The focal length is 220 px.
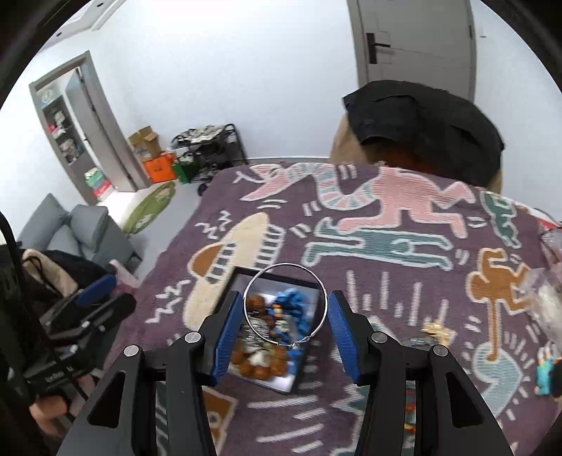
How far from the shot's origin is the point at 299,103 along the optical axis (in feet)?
4.455

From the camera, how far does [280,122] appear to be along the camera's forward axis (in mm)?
1528

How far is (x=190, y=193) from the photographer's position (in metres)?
1.871

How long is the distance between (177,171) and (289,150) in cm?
117.8

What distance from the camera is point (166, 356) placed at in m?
0.062

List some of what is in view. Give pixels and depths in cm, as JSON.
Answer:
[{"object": "black jacket-draped chair", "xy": [421, 129], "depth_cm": 41.9}]

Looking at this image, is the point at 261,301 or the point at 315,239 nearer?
the point at 261,301

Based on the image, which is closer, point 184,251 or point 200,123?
point 184,251

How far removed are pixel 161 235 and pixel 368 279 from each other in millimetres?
1719

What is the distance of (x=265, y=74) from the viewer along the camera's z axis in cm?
122.1

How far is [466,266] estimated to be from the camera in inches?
9.25

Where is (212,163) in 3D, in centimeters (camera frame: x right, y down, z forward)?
(-64.0, -69.2, 176.1)

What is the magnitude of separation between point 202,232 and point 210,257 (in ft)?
0.211

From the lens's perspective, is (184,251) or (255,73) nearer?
(184,251)

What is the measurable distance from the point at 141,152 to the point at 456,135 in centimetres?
268.6

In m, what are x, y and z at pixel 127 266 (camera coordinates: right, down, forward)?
(-1.201, 0.194, 1.336)

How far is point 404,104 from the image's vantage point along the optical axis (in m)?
0.401

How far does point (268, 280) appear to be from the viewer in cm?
24.0
